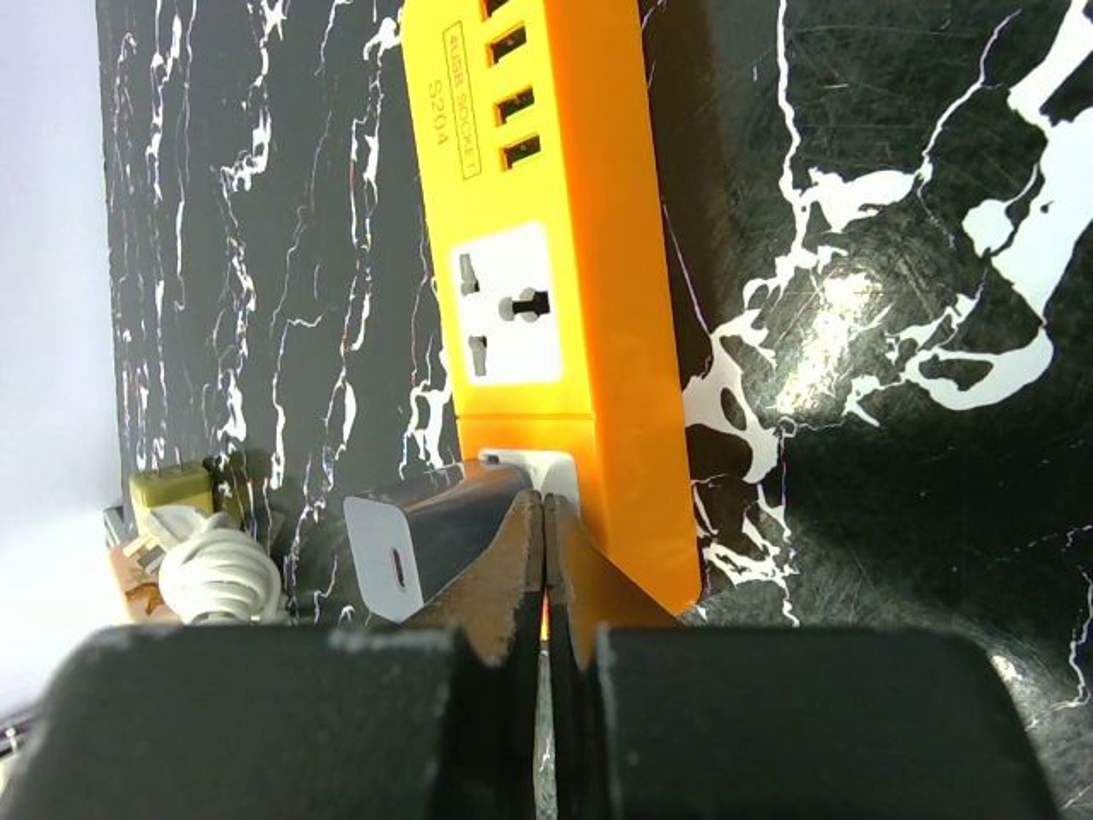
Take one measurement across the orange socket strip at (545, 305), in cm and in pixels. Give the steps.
Physical span ≈ 5.6 cm
Endpoints: (442, 317), (668, 292)
Span in pixels = √((668 - 442)² + (317 - 292)²) = 227 px
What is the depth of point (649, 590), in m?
0.149
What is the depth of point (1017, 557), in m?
0.116
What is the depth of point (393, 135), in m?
0.221
